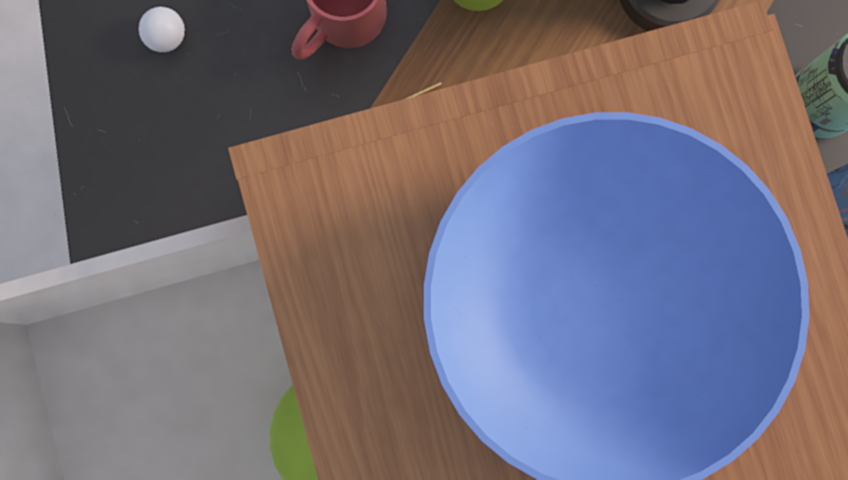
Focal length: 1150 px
The mug at pixel x=340, y=27 appears at a camera distance of 993 millimetres.
The estimated distance from the mug at pixel x=340, y=27 to the ball at pixel x=161, y=29 is 162 millimetres.
The z-distance from the camera to the ball at pixel x=161, y=29 is 1019 millimetres.
distance from the bowl at pixel x=616, y=301 to the spot at x=646, y=27 is roughly 583 millimetres
In the real scene, the spot at x=846, y=210 and the spot at x=156, y=22 are separated by 603 millimetres, point to point.
The estimated depth of the bowl at pixel x=616, y=301 from the camera is 518 millimetres.
Relative to the spot at x=509, y=266, the spot at x=646, y=27 is further back by 526 millimetres.
